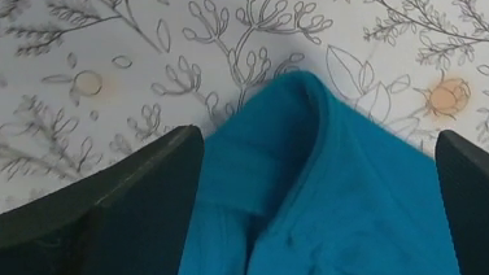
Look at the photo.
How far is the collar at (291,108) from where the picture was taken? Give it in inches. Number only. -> 7.6
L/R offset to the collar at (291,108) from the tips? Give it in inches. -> 0.4 to the left
